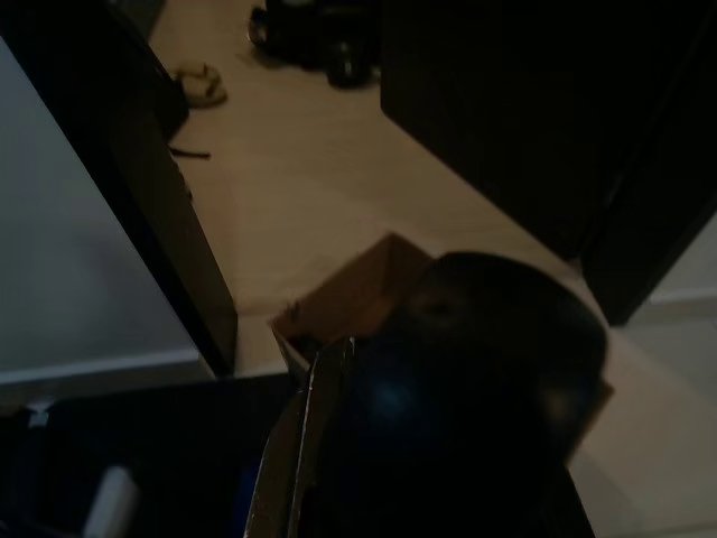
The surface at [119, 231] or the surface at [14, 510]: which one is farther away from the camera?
surface at [14, 510]
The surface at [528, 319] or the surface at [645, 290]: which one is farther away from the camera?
surface at [645, 290]
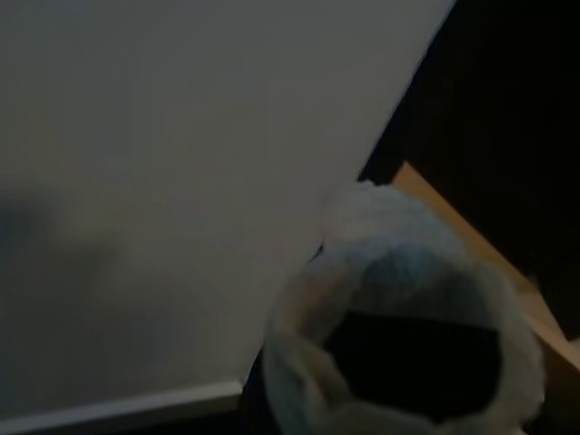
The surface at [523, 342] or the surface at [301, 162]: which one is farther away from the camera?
surface at [301, 162]
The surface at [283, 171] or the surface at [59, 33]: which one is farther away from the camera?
surface at [283, 171]
